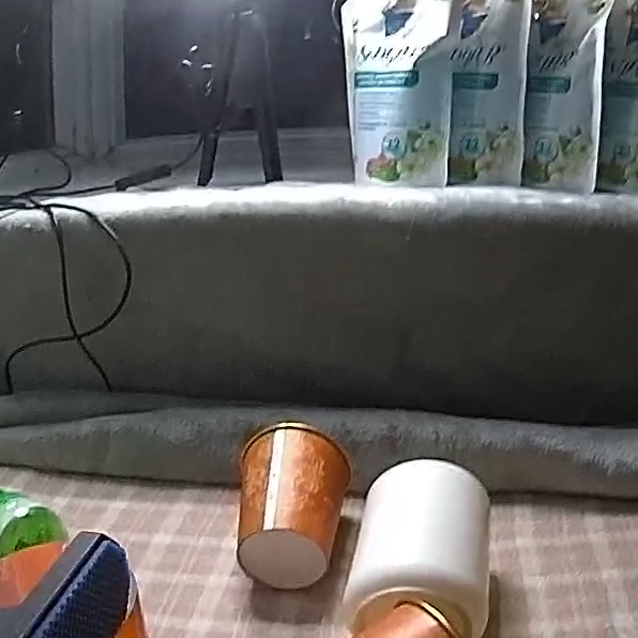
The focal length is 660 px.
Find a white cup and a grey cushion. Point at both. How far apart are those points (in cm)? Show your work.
White cup: at (422, 552), depth ~ 29.6 cm
Grey cushion: at (288, 312), depth ~ 46.3 cm
Offset across the image ~ 15.1 cm
Depth offset = 46.3 - 29.6 = 16.7 cm
Straight-line distance = sqrt(offset across the image**2 + depth offset**2) = sqrt(15.1**2 + 16.7**2) = 22.5 cm
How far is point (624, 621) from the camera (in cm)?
32.8
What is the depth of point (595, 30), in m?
0.483
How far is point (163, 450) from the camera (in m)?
0.454
